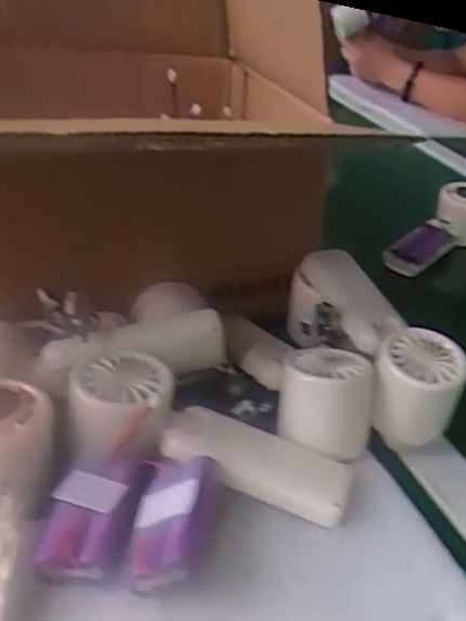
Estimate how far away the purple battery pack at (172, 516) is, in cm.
30.6
